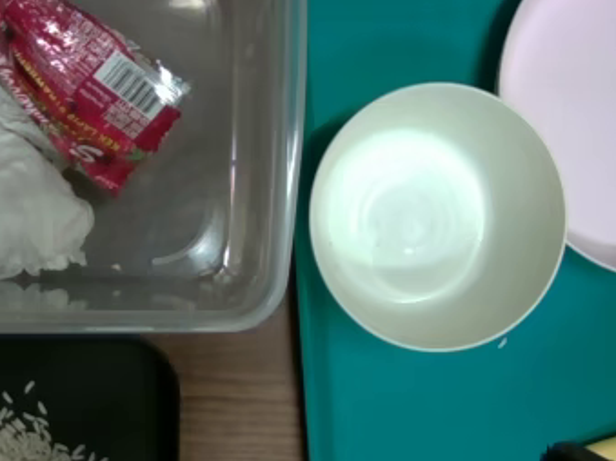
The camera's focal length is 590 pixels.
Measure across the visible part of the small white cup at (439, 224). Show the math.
True size: about 12.1 cm
Edges: (395, 91), (480, 344)
Size in the image = sqrt((480 - 395)^2 + (344 - 91)^2) = 267 px
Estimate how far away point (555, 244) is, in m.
0.27
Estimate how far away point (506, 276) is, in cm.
28.9
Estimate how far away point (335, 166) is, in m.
0.29
